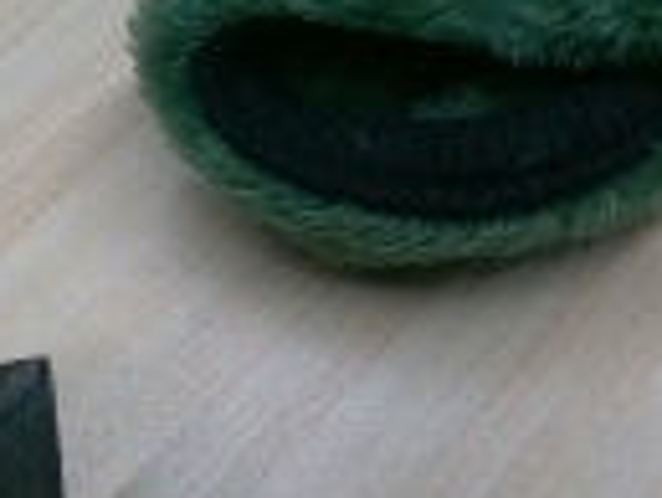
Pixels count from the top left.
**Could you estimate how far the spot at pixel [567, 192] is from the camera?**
Approx. 10.6 cm.

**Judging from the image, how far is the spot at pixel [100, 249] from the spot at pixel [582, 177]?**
Approx. 5.2 cm.

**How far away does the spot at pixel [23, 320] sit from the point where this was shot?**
Approx. 11.8 cm.

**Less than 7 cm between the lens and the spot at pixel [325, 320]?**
No.

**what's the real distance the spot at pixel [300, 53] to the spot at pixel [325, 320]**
Approx. 2.7 cm.

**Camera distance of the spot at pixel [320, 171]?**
Approx. 10.7 cm.

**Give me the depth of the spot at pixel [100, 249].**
Approx. 12.3 cm.

